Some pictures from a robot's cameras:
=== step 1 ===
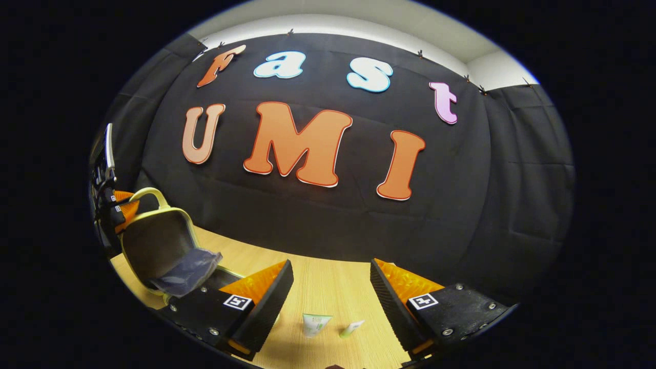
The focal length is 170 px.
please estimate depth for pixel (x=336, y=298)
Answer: 44.9 cm
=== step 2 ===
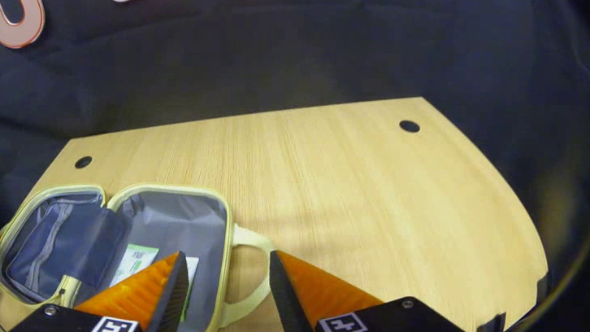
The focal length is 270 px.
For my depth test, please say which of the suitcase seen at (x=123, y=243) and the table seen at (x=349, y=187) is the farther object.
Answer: the table
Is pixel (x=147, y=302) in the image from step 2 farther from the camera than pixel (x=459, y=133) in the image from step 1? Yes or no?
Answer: no
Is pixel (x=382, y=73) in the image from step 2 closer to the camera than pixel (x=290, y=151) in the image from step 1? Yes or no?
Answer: no
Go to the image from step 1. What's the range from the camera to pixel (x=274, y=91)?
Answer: 49.6 cm
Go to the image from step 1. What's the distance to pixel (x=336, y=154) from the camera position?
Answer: 55.5 cm
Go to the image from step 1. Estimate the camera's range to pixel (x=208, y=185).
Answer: 58.0 cm
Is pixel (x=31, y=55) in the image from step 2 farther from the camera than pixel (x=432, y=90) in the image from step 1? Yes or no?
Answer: no
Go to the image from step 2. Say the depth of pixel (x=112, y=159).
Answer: 52.5 cm
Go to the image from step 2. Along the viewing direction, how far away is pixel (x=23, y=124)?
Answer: 41.9 cm
